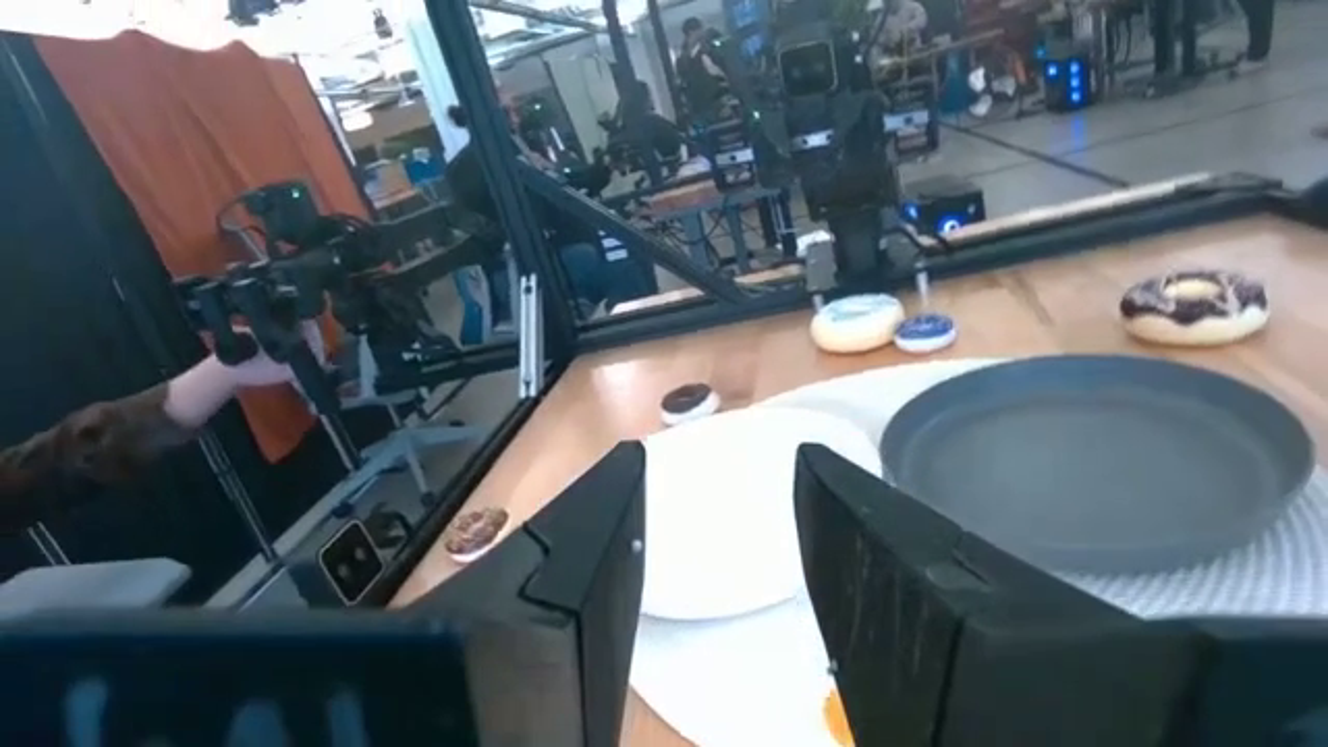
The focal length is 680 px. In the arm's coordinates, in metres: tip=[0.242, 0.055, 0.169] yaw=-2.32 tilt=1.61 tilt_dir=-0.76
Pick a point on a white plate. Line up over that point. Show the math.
White plate: pixel (721, 530)
Spot straight below the gripper: below the picture
Offset right in the picture ≈ -0.022 m
Offset up in the picture ≈ 0.239 m
Picture right, in the arm's axes = (cos(yaw), sin(yaw)) = (cos(-2.32), sin(-2.32)) = (-0.681, -0.732)
Picture up, in the arm's axes = (-sin(yaw), cos(yaw)) = (0.732, -0.681)
Move = offset right × picture right + offset up × picture up = -0.022 × (-0.681, -0.732) + 0.239 × (0.732, -0.681) = (0.190, -0.147) m
Target = tip + move = (0.242, 0.055) + (0.190, -0.147) = (0.432, -0.092) m
Length of the move = √(0.190² + (-0.147)²) = 0.240 m
Already lined up (within 0.02 m)? 0.240 ≥ 0.02, so no
